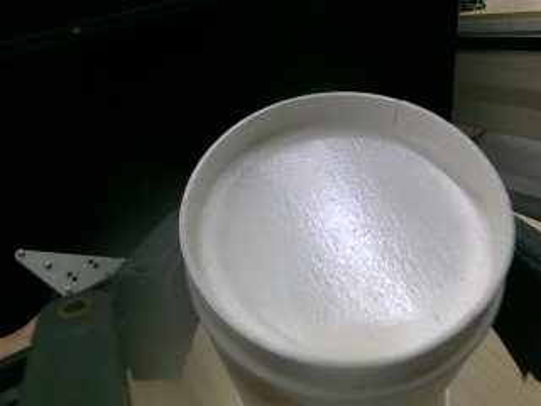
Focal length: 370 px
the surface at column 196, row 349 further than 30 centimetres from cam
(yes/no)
Yes.
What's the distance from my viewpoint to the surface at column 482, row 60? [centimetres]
150.8 centimetres.
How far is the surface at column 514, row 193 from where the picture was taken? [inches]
65.7 inches.
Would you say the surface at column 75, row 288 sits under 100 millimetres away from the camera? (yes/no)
No.
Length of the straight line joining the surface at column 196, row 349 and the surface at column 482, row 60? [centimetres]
165.4 centimetres.
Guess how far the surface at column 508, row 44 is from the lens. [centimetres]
131.7 centimetres.
